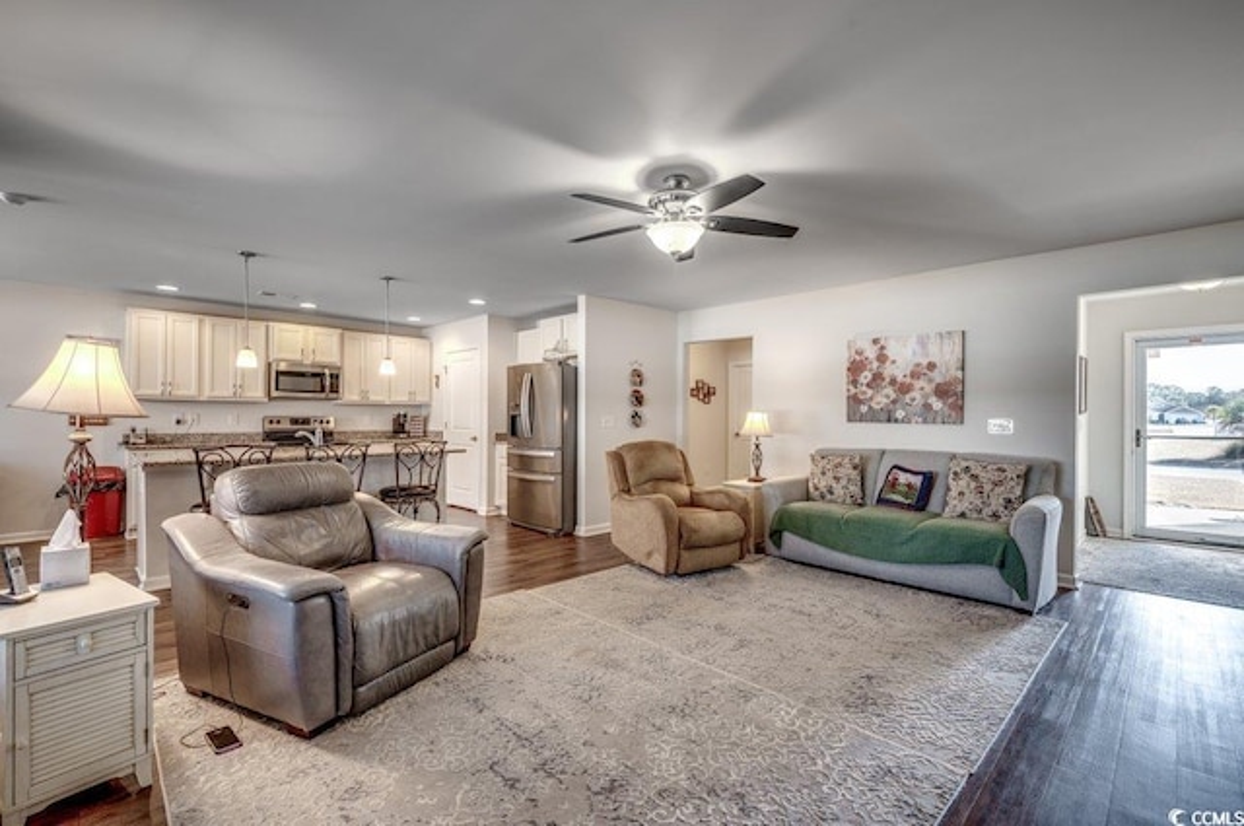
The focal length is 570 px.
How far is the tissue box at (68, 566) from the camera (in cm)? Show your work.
Opposite edges: (39, 566), (90, 566)
Real size ≈ 19.7 cm
Size in pixels = 90 - 39 = 51 px
Depth = focal length · real size / size in pixels = 570 · 19.7 / 51 = 220.2 cm
